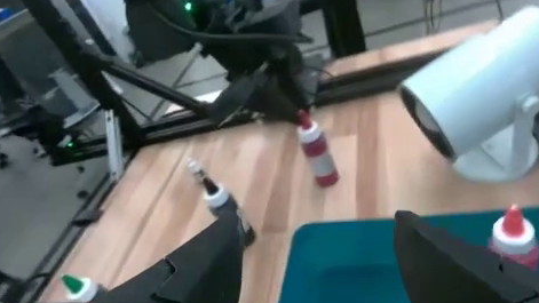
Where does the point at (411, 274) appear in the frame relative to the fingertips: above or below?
below
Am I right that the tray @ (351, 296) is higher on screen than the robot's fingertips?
no
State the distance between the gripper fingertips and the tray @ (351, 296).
roughly 31.7 centimetres
